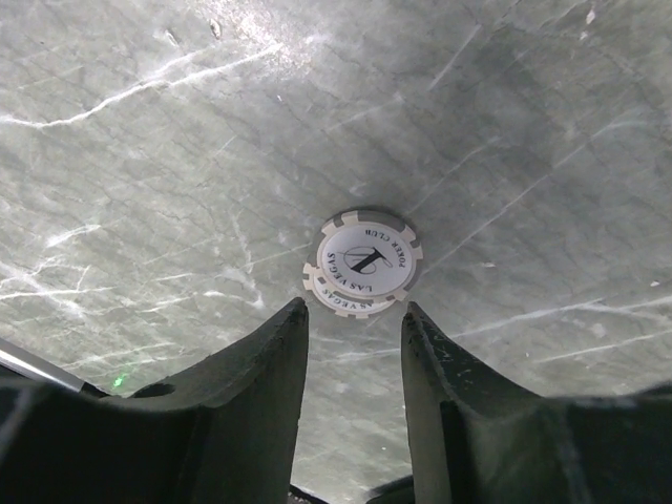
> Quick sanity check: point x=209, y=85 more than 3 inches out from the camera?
yes
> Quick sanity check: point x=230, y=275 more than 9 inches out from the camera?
no
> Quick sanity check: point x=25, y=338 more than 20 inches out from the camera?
no
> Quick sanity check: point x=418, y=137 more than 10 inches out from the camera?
no
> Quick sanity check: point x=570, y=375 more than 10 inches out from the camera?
no
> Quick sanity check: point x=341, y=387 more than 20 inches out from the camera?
no
